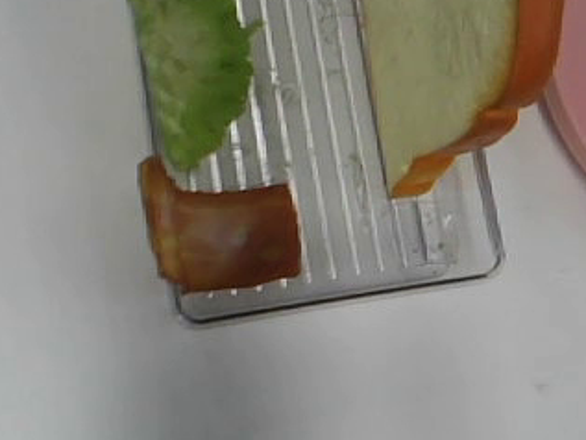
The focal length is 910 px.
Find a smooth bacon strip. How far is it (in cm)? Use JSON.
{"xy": [215, 239], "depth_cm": 39.1}
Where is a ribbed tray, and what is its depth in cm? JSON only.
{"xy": [302, 135], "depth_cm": 41.0}
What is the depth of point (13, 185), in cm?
38.4
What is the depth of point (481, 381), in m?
0.406
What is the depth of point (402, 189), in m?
0.400
